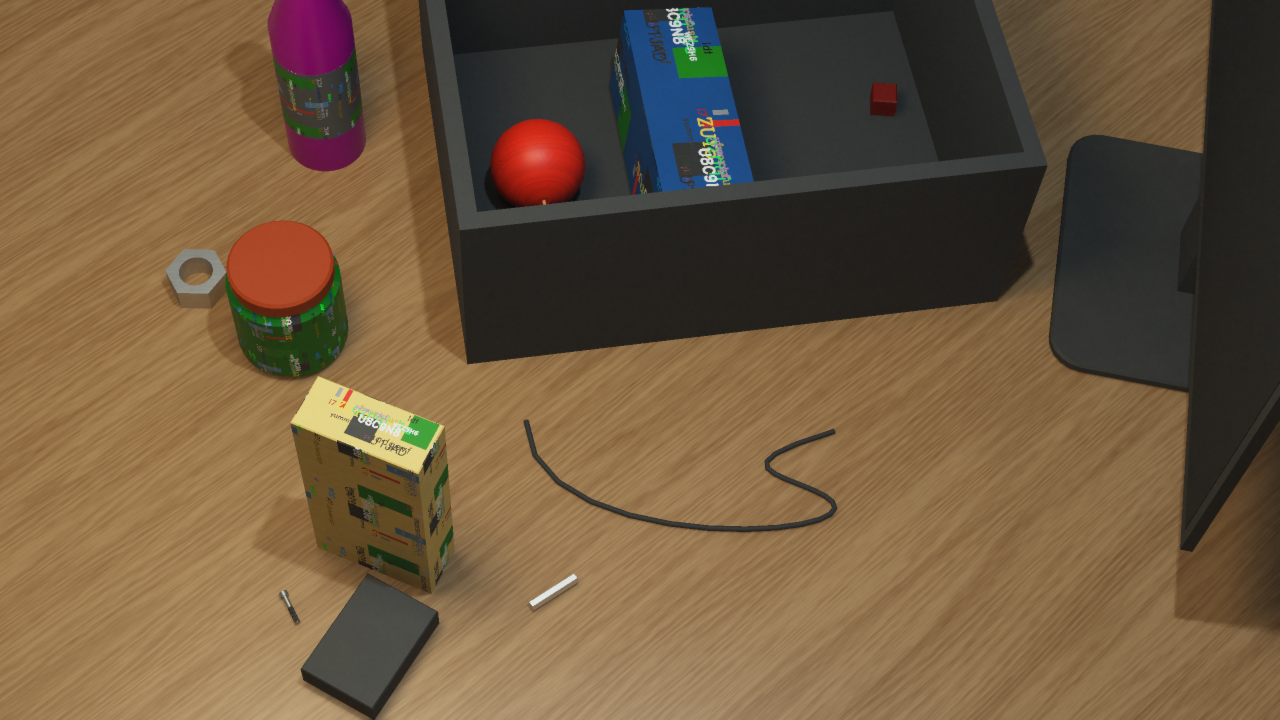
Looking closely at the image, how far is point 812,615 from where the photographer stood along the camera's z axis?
133.0 cm

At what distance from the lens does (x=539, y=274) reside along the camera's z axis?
1.335 meters

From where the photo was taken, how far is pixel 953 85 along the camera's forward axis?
147.1 centimetres

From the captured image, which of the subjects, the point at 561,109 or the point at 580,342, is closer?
the point at 580,342

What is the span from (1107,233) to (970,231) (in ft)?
0.555

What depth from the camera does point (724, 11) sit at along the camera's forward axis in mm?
1576

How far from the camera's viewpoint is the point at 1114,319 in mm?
1455

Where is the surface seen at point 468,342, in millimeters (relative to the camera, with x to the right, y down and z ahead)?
(-122, -12, 1395)

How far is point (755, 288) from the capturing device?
1.397m

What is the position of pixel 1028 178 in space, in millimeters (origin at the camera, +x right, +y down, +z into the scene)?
(265, -124, 1335)

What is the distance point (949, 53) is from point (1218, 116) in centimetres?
20.4

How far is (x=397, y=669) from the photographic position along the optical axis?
1274 mm

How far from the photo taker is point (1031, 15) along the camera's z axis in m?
1.619

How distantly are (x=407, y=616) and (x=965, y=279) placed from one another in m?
0.476

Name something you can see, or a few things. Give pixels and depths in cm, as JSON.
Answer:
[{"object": "box", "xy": [375, 483], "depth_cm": 121.3}]

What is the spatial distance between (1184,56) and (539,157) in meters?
0.557

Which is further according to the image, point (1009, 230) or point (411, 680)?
point (1009, 230)

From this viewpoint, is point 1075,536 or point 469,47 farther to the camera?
point 469,47
